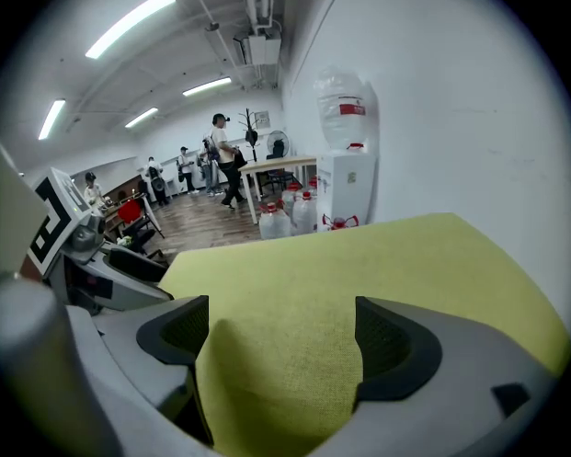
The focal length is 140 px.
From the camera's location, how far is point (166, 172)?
3865mm

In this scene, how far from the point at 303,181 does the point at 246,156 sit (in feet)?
8.674

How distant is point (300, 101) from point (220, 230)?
244.4 centimetres

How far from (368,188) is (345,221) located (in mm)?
287

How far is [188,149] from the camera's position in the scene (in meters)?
3.644

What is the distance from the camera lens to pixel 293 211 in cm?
126.5

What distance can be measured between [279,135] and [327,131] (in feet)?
10.891

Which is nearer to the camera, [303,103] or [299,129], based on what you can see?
[303,103]

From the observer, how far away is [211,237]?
166.0 centimetres

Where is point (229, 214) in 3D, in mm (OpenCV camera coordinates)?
(-936, -232, 2215)

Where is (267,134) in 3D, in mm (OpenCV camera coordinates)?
(-576, -2987, 3911)

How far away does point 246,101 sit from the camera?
3253 mm

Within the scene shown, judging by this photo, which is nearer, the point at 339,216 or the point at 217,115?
the point at 339,216

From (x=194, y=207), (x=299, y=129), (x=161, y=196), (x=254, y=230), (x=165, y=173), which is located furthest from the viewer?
(x=165, y=173)

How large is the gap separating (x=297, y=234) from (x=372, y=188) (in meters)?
0.738

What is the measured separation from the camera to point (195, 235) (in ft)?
5.757

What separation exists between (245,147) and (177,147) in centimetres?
234.4

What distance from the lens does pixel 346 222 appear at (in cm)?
73.2

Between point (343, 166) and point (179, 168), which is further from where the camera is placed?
point (179, 168)

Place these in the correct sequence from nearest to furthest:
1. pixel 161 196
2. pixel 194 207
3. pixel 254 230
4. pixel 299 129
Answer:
pixel 254 230
pixel 299 129
pixel 194 207
pixel 161 196

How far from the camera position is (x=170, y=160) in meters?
3.688

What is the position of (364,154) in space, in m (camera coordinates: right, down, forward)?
(0.450, -0.418, 0.677)

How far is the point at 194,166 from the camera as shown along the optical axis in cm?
384.1
